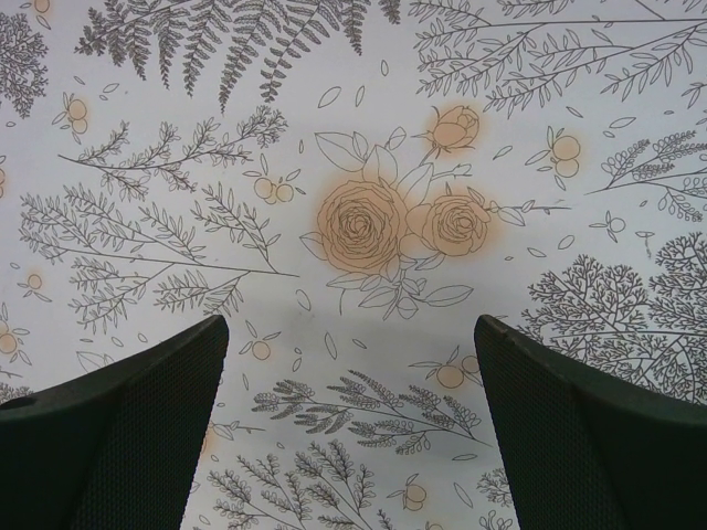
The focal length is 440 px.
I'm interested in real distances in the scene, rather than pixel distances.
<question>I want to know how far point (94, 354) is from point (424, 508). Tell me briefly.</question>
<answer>Somewhere around 18.6 cm.</answer>
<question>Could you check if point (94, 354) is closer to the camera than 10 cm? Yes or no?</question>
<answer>No</answer>
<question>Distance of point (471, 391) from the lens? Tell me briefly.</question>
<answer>Point (471, 391) sits about 19.1 cm away.</answer>
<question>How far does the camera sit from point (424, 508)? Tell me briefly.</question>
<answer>20.2 cm.</answer>
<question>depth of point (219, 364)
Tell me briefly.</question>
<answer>Roughly 14.0 cm.</answer>
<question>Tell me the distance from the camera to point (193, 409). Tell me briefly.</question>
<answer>Point (193, 409) sits about 11.9 cm away.</answer>
